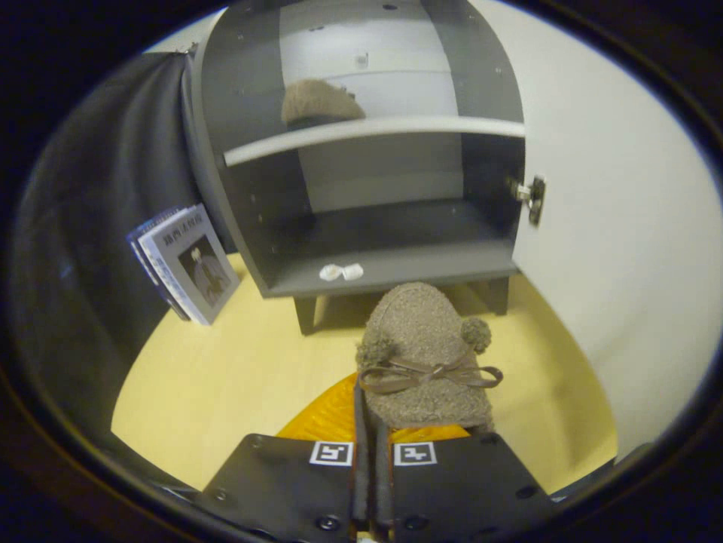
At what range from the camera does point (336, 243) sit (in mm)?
403

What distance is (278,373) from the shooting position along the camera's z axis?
0.346 m

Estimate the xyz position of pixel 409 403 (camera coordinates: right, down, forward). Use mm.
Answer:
(20, 67, 93)

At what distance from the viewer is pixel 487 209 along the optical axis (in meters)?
0.386

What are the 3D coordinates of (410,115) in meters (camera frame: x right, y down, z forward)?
(0.091, -0.358, 0.392)

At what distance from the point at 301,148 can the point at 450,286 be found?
441mm

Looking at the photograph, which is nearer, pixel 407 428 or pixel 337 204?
pixel 407 428

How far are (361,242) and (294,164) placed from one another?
0.773ft

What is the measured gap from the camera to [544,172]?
0.572ft

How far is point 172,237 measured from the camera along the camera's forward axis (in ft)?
1.193

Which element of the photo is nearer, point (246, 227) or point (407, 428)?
point (407, 428)

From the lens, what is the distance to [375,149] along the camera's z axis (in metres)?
0.452

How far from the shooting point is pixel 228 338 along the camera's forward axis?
1.393 ft

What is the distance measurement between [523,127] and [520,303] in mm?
338

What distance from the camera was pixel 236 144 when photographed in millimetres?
234

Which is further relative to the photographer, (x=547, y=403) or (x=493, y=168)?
(x=493, y=168)

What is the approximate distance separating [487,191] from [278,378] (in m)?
0.493
